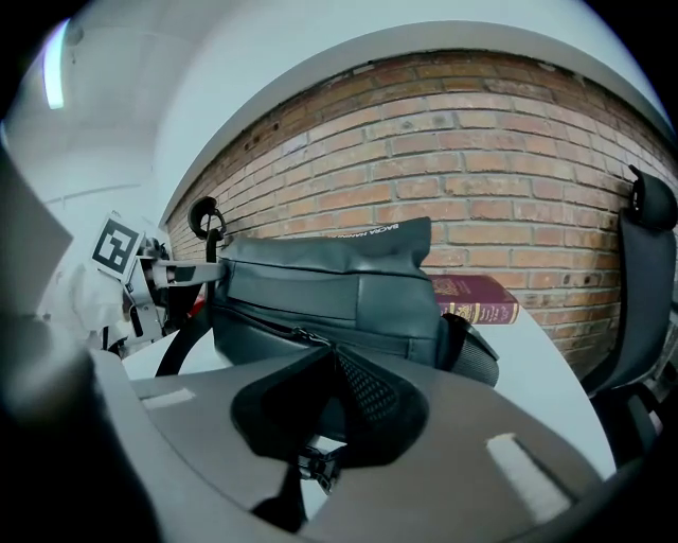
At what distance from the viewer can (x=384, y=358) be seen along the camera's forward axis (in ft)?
0.278

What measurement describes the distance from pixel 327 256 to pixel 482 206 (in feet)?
1.360

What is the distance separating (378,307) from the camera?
114 millimetres

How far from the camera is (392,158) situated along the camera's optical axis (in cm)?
35.9

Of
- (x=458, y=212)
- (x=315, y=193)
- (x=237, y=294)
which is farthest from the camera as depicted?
(x=315, y=193)

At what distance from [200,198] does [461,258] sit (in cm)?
89.3

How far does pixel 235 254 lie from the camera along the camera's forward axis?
21.5 cm

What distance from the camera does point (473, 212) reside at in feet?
1.017

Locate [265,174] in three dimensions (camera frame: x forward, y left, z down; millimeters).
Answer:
(554, 294, -373)

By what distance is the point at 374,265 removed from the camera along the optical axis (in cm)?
12.0

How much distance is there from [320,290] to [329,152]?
0.471 m

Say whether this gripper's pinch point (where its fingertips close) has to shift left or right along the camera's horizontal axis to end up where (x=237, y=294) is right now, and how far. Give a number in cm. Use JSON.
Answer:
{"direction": "left", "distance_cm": 11.7}

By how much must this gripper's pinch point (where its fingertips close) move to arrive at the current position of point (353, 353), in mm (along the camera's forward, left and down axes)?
(-14, -16, 1)

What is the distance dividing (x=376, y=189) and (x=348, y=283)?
367 millimetres

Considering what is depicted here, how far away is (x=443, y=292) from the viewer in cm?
29.0

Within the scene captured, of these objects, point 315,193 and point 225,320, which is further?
point 315,193

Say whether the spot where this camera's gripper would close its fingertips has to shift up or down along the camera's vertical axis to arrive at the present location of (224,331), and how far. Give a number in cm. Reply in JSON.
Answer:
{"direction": "down", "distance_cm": 3.3}

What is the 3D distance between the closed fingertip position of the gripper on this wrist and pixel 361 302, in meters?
0.038

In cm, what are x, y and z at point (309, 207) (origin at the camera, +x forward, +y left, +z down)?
(50.6, 9.6, -19.9)

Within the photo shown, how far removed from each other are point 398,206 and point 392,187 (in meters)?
0.053

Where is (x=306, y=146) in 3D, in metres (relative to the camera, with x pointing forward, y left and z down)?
(0.450, 0.106, -0.400)

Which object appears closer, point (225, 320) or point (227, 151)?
point (225, 320)

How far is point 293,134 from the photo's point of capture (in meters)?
0.454

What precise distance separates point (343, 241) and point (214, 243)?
0.539 metres

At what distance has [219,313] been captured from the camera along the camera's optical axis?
7.39 inches

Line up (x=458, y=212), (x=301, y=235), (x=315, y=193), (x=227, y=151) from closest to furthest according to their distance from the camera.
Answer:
(x=458, y=212), (x=315, y=193), (x=301, y=235), (x=227, y=151)
